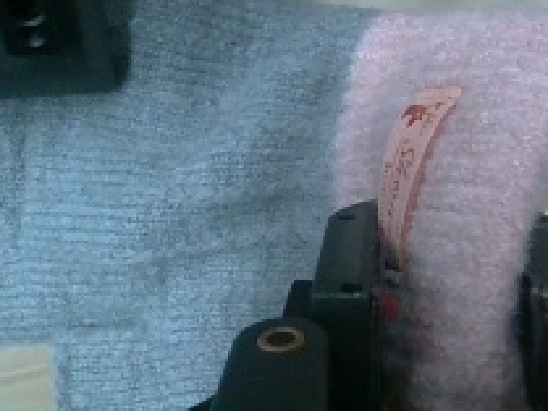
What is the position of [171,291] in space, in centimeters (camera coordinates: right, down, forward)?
(-2.1, 1.9, 12.8)

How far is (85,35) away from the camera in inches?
3.80

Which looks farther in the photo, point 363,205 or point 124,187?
point 124,187

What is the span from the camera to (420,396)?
0.083m

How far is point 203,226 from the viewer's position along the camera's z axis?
0.416 ft

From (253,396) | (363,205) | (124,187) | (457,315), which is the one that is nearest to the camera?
(253,396)

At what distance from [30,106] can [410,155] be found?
73 mm

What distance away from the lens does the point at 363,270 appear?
3.14 inches

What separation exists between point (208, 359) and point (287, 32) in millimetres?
75

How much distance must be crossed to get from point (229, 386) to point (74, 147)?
0.076 meters

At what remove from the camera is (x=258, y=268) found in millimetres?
131

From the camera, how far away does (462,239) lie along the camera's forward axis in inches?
3.36

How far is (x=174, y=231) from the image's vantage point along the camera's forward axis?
12.6 centimetres

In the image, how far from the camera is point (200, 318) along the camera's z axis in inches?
5.04

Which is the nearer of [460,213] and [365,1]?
[460,213]

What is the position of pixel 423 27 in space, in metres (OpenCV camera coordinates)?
(0.032, -0.038, 0.120)

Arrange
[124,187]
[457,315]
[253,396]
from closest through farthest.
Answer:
[253,396], [457,315], [124,187]

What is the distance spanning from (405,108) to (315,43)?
0.112 ft

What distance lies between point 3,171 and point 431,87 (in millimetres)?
86

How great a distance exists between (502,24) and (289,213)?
0.061m

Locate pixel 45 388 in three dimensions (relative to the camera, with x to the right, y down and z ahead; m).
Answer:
(-0.090, 0.075, 0.247)

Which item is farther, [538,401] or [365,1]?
[365,1]

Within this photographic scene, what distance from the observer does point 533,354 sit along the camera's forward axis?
7.3 centimetres
